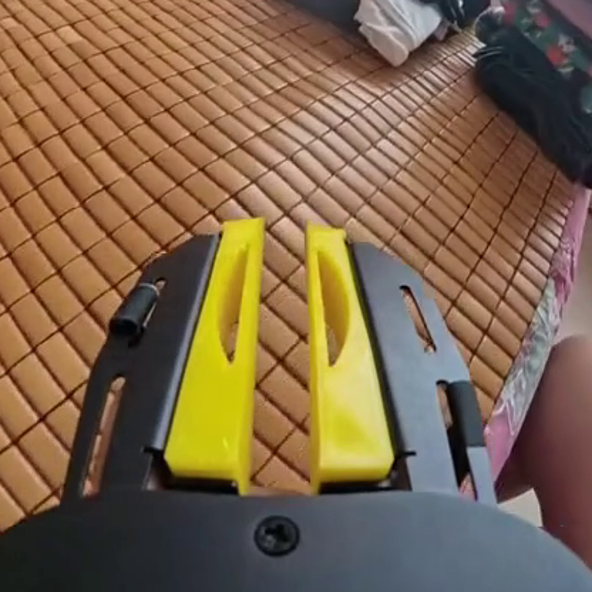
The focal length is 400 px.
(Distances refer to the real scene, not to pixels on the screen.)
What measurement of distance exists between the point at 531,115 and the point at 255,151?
0.461m

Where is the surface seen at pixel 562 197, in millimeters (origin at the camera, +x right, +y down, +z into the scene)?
(402, -131, 510)

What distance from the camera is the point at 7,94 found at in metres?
0.336

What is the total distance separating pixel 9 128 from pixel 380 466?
0.446m

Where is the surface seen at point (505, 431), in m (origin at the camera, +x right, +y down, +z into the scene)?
(0.205, 0.141, 0.362)

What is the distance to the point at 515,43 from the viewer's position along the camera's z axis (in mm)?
487

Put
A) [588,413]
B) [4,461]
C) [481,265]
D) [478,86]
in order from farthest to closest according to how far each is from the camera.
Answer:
[478,86] → [481,265] → [588,413] → [4,461]

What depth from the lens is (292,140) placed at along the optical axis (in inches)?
16.16

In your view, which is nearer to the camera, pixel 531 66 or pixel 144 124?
pixel 144 124

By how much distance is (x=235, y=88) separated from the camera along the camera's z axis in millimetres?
423

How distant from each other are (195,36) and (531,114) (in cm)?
52.6

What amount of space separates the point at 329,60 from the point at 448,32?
31.9cm

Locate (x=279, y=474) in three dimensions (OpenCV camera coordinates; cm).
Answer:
(-1.1, 12.8, 27.6)

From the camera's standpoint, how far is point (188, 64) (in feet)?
1.380

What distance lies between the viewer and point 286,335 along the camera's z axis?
12.65 inches

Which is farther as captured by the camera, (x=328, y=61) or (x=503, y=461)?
(x=328, y=61)

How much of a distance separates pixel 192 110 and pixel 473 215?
342 millimetres

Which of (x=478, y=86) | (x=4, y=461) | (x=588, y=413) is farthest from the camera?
(x=478, y=86)

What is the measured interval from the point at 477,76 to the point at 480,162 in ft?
0.772

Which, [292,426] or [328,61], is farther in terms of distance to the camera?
[328,61]

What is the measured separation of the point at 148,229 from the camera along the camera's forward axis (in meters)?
0.328

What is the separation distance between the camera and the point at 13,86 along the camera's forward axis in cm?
34.2

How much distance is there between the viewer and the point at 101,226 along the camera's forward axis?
1.047 ft
